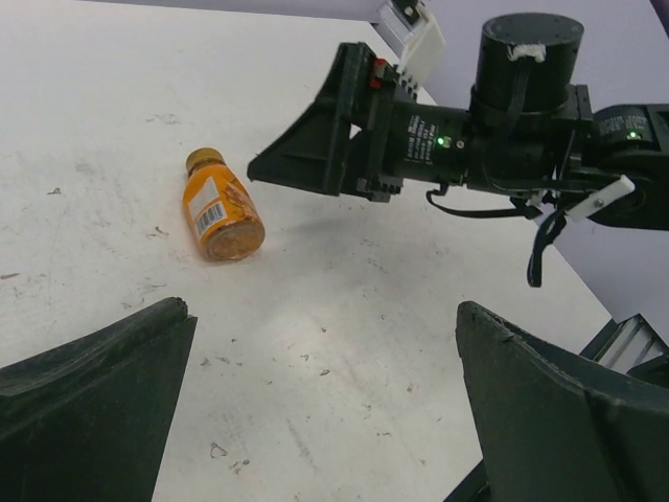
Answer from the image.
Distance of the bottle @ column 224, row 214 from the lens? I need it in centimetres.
40 centimetres

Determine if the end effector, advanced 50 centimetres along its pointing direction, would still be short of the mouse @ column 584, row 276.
I can't answer that: there isn't a mouse in the photo.

